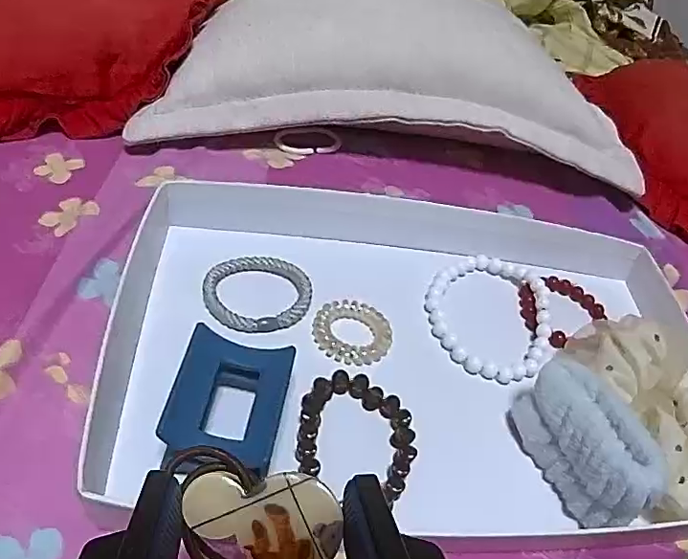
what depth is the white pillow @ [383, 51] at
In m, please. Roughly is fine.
0.42
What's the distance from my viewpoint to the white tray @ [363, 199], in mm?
356
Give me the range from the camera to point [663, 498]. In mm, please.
244
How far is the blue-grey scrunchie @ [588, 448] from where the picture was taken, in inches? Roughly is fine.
9
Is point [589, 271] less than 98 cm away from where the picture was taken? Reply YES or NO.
YES
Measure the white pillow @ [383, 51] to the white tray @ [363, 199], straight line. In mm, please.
143
